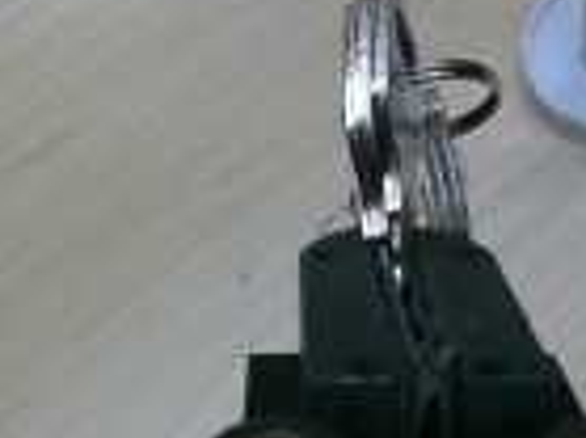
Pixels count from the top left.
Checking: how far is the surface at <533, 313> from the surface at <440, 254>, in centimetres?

About 19.4 centimetres.

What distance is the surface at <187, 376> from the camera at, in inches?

About 12.6 inches.

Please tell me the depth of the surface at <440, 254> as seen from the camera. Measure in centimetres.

About 11.3 centimetres.

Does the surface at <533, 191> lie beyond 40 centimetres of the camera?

Nope.

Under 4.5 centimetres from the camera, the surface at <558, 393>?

Nope.

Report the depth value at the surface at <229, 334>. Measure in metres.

About 0.320 metres.

